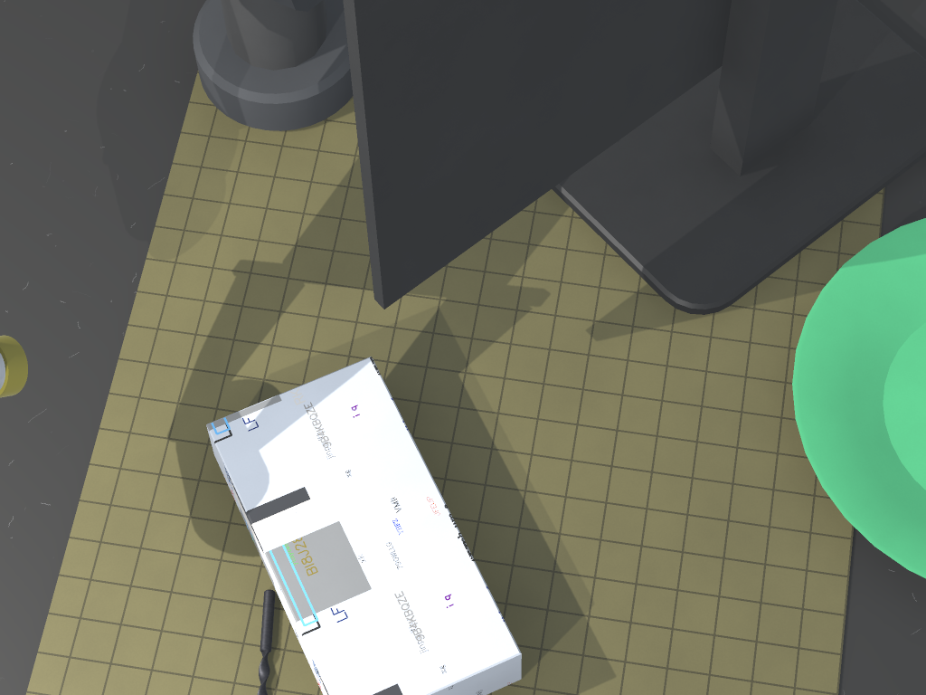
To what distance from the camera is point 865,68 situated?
4.146 ft

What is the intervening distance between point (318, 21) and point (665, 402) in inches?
11.35

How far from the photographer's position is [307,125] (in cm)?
125.7

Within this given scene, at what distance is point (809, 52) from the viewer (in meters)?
1.171

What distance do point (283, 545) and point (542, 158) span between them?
23.3 cm

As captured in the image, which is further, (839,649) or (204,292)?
(204,292)

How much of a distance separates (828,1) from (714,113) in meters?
0.129

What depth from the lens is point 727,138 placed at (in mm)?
1215

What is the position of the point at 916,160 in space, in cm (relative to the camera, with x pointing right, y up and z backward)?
(25.6, 10.5, -123.9)

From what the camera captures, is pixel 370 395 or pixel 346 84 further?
pixel 346 84

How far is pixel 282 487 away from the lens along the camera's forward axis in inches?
43.82

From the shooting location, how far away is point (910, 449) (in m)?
1.154

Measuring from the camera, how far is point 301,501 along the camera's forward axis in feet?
3.639

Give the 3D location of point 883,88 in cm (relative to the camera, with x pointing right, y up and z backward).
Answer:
(24.0, 14.8, -125.7)

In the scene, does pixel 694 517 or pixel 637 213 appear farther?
pixel 637 213

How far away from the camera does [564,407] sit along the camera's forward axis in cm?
117.4

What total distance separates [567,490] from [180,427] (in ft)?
0.686
